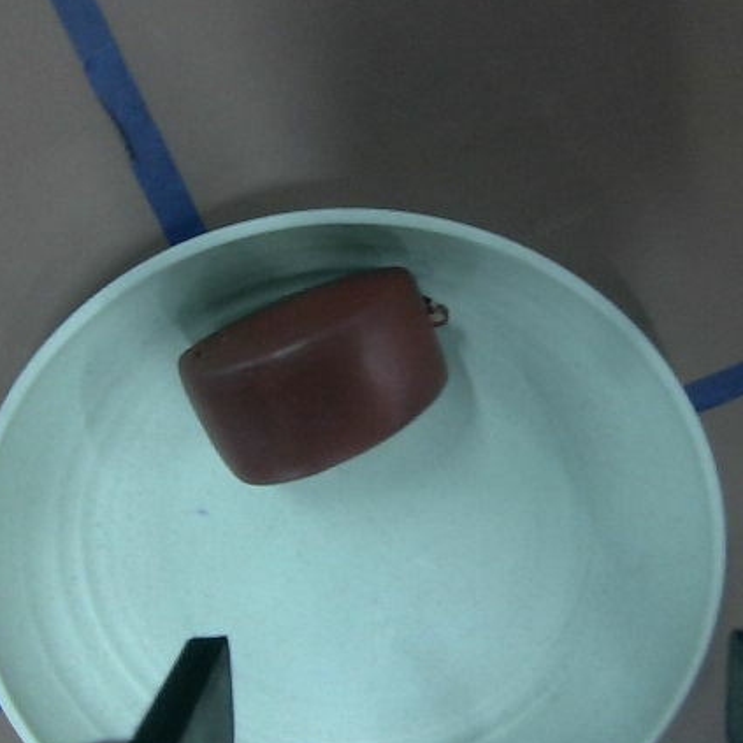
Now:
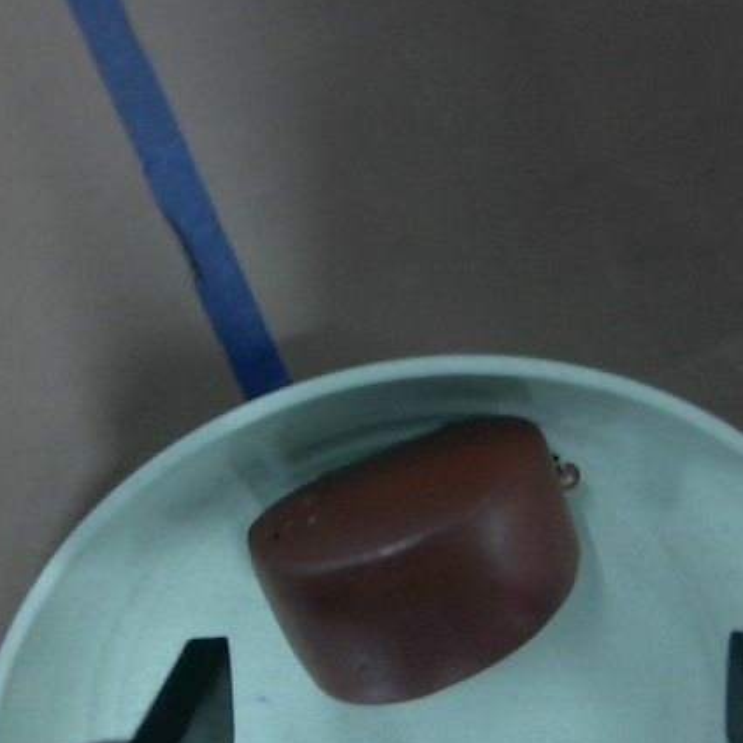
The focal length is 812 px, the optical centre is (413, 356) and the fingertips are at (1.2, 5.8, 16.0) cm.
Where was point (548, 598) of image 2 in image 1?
[416, 400]
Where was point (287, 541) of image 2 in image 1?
[205, 356]
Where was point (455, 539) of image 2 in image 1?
[334, 344]
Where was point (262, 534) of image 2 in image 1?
[187, 355]
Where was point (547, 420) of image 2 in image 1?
[422, 272]
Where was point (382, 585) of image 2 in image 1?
[275, 379]
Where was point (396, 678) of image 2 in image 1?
[290, 457]
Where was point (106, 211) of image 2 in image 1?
[53, 102]
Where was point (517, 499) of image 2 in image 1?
[386, 319]
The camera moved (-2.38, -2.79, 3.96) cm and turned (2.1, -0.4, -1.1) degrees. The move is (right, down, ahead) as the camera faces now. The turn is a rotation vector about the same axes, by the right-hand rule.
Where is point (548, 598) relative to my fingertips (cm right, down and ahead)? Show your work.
In image 1: (416, 400)
Lens distortion: small
With the camera's turn undone = (416, 400) rotated by (-2.1, 0.4, 1.1) degrees = (421, 430)
Disparity in y = 430 - 598 = -168 px
Pixels from centre = 430 - 356 = 74 px
Depth = (focal length * move down - pixels from centre * move ahead) / disparity = (812 * (-2.79) - 74 * 3.96) / (-168) = (-2265.48 - 293.04) / (-168) = -2558.52 / (-168) = 15.2 cm
Right of the camera = (x - centre x) * depth / focal length = (548 - 413) * 15.2 / 812 = 2.5 cm
Down from the camera = (y - centre y) * depth / focal length = (598 - 356) * 15.2 / 812 = 4.5 cm
From the fingertips = (right, down, depth) - fingertips = (2.5, 4.5, 15.2) - (1.2, 5.8, 16.0) = (1.3, -1.3, -0.8) cm
Is that point where the fingertips would close? maybe
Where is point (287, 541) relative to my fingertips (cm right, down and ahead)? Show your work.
In image 1: (205, 356)
Lens distortion: small
With the camera's turn undone = (205, 356) rotated by (-2.1, 0.4, 1.1) degrees = (211, 382)
Disparity in y = 382 - 541 = -159 px
Pixels from centre = 382 - 356 = 26 px
Depth = (focal length * move down - pixels from centre * move ahead) / disparity = (812 * (-2.79) - 26 * 3.96) / (-159) = (-2265.48 - 102.96) / (-159) = -2368.44 / (-159) = 14.9 cm
Right of the camera = (x - centre x) * depth / focal length = (287 - 413) * 14.9 / 812 = -2.3 cm
Down from the camera = (y - centre y) * depth / focal length = (541 - 356) * 14.9 / 812 = 3.4 cm
From the fingertips = (right, down, depth) - fingertips = (-2.3, 3.4, 14.9) - (1.2, 5.8, 16.0) = (-3.5, -2.4, -1.1) cm
Is that point where the fingertips would close? no
